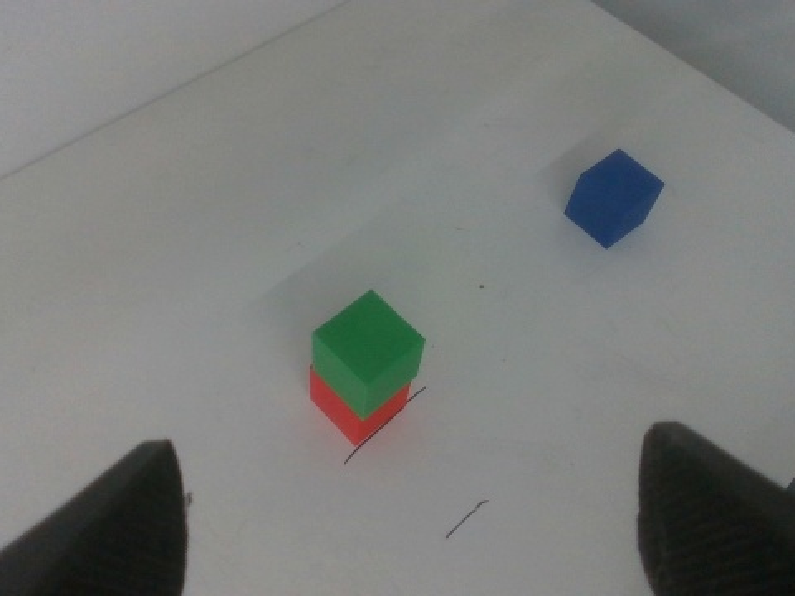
Horizontally speaking, is the matte green cube right of the tool tip? (yes/no)

No

how far ahead along the gripper direction is the matte green cube
Round it.

Roughly 31 cm

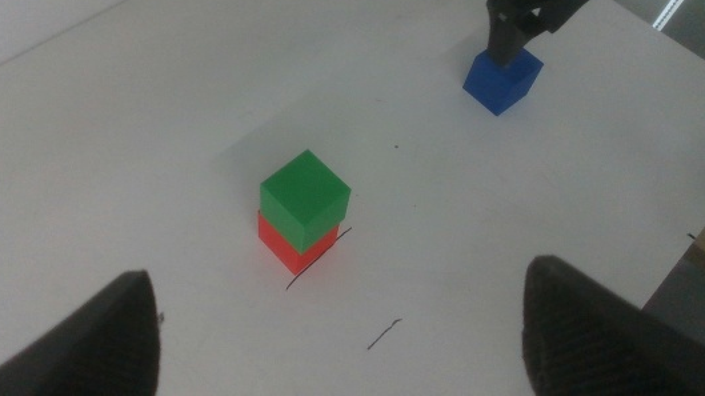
Horizontally speaking, is the matte green cube right of the tool tip? (yes/no)

No

how far ahead along the gripper direction is the matte green cube
Round it.

Roughly 31 cm

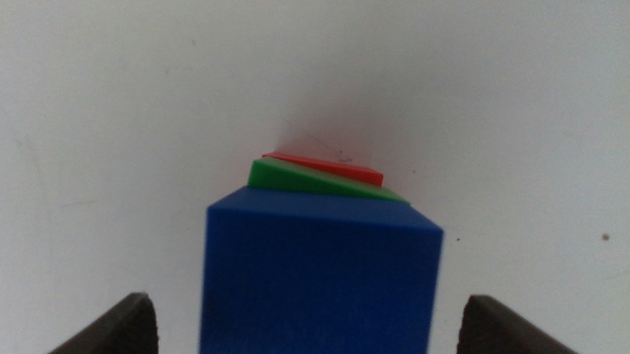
how far ahead along the gripper direction is the small matte blue cube
Round it.

Roughly 2 cm

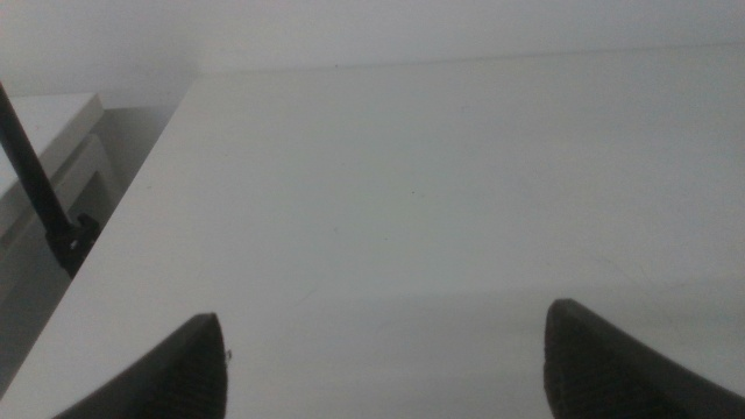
how far ahead along the gripper direction is the black pole at column 71, row 239
Round it.

Roughly 32 cm

